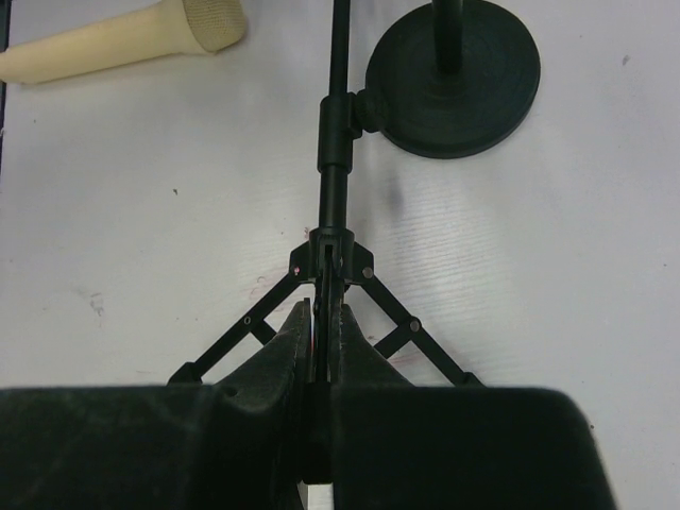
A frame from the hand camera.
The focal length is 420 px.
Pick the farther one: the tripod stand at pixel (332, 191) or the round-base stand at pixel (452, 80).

the round-base stand

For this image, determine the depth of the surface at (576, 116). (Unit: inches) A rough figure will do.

roughly 10 inches

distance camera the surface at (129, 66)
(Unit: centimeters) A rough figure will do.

roughly 36 centimeters

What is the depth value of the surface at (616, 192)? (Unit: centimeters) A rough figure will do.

roughly 25 centimeters

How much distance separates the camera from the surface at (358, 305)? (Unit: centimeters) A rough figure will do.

roughly 27 centimeters

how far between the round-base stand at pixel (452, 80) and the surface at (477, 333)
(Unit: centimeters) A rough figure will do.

roughly 16 centimeters

